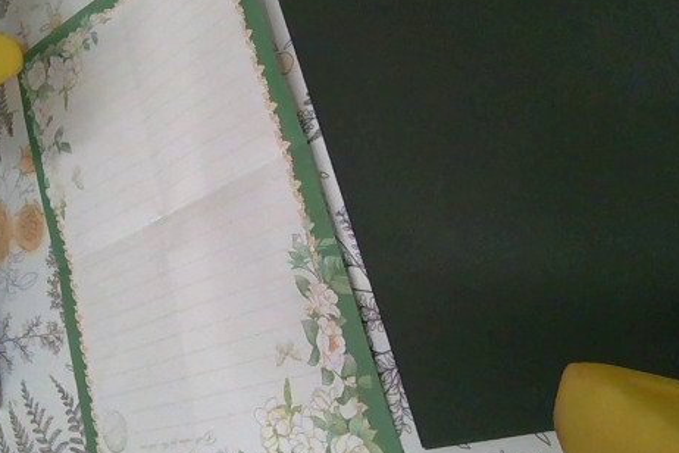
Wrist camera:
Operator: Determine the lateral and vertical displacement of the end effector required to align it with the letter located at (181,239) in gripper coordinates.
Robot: Move the gripper 3.7 centimeters left and 6.0 centimeters down.
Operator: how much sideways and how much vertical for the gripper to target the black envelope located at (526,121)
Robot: Just 7.7 centimeters right and 1.6 centimeters up.
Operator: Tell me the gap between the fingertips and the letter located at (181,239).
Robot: About 16.6 centimeters from the letter located at (181,239).
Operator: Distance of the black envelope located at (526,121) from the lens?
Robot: Approximately 16.9 centimeters.
